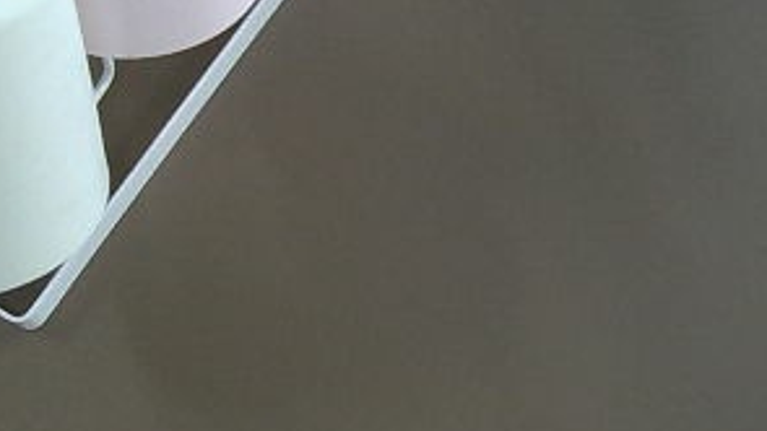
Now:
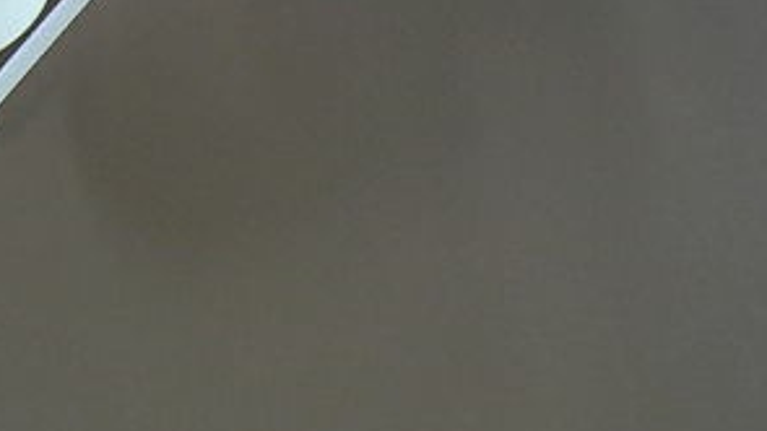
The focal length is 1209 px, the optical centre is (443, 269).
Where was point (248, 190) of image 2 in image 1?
[302, 365]
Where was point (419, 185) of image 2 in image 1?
[468, 342]
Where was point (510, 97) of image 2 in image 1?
[545, 247]
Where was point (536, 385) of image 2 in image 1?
out of view
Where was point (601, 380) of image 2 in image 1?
out of view
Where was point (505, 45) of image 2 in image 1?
[534, 198]
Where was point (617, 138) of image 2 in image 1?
[653, 276]
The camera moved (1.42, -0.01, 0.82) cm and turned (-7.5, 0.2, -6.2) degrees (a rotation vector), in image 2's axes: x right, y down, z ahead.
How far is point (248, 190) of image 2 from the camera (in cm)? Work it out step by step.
Same point in image 1: (302, 365)
Lens distortion: small
With the camera's turn undone = (302, 365) rotated by (7.5, -0.2, 6.2) degrees = (297, 191)
Parallax in x = 297 − 248 = 49 px
Pixels from centre = 297 − 443 = -146 px
Depth = (focal length × move right − pixels from centre × move ahead) / parallax = (1209 × 1.42 − (-146) × 0.82) / 49 = (1716.78 − (-119.72)) / 49 = 1836.5 / 49 = 37.5 cm
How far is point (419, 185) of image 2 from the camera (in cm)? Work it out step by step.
Same point in image 1: (468, 342)
Lens distortion: small
With the camera's turn undone = (468, 342) rotated by (7.5, -0.2, 6.2) degrees = (464, 186)
Parallax in x = 464 − 419 = 45 px
Pixels from centre = 464 − 443 = 21 px
Depth = (focal length × move right − pixels from centre × move ahead) / parallax = (1209 × 1.42 − 21 × 0.82) / 45 = (1716.78 − 17.22) / 45 = 1699.56 / 45 = 37.8 cm
